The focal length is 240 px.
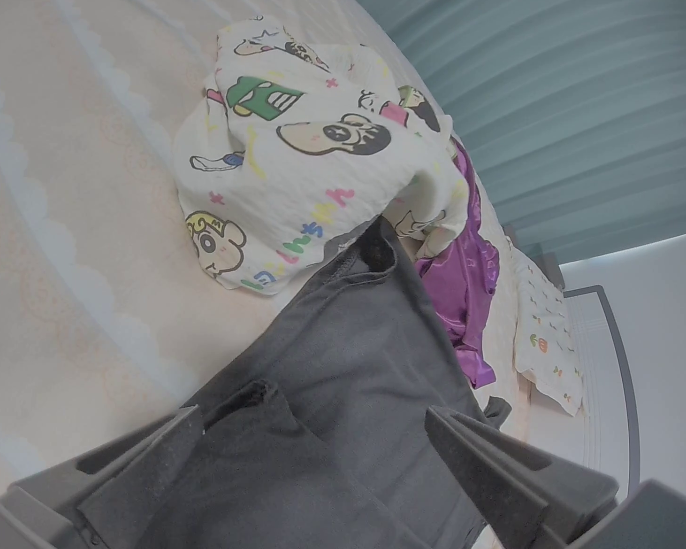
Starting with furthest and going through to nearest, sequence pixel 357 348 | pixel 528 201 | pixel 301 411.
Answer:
pixel 528 201 → pixel 357 348 → pixel 301 411

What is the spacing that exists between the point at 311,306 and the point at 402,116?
0.137m

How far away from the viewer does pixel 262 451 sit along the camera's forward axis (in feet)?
0.326

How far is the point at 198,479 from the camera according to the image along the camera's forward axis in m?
0.075

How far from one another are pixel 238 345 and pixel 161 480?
7.5 cm

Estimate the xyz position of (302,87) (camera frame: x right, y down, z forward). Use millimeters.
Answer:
(-21, -116, 129)

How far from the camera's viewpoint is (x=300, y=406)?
12.1cm

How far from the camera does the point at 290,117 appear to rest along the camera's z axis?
114 millimetres

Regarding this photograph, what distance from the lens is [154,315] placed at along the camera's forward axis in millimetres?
92

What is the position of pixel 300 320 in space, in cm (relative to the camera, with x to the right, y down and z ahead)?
(-2.4, 2.7, 13.7)

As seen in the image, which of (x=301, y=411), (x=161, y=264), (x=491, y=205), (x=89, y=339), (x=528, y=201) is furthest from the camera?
(x=528, y=201)

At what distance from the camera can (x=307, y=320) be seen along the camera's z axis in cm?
14.0

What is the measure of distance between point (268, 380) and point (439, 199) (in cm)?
14.5

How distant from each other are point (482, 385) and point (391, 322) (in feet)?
0.757

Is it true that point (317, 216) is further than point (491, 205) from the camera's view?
No

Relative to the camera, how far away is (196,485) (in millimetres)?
73

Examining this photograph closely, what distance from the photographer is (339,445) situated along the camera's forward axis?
13.6cm

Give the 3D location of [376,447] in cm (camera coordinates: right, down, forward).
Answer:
(2.9, 13.1, 16.0)

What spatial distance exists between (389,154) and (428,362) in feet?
0.685

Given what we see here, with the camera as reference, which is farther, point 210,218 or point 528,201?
point 528,201

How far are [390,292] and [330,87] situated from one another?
0.542 ft

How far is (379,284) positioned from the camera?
205 millimetres

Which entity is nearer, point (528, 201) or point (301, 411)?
point (301, 411)
